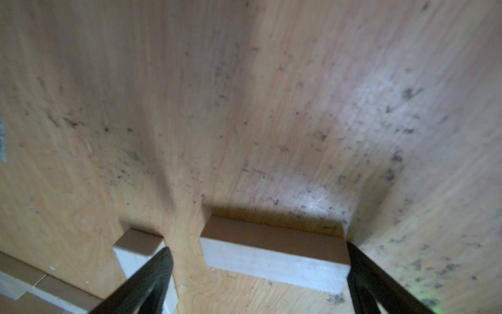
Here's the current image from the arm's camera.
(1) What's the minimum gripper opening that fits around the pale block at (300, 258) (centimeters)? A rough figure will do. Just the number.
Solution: 3
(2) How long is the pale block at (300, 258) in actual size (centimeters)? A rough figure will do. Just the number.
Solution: 7
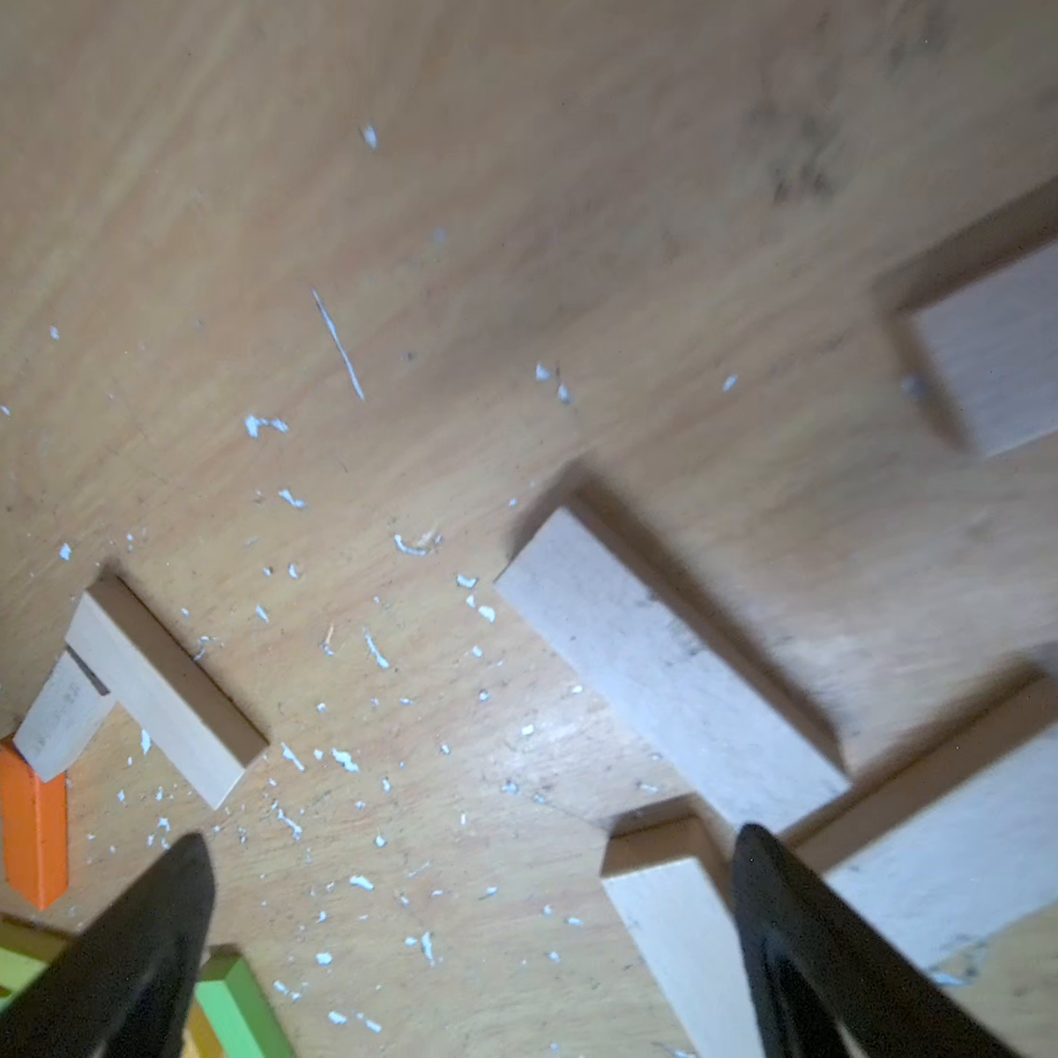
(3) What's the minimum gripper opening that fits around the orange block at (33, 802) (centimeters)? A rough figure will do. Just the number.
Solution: 3
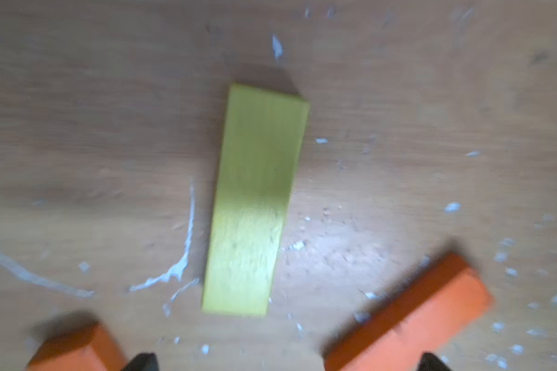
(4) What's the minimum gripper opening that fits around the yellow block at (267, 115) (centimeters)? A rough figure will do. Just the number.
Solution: 3
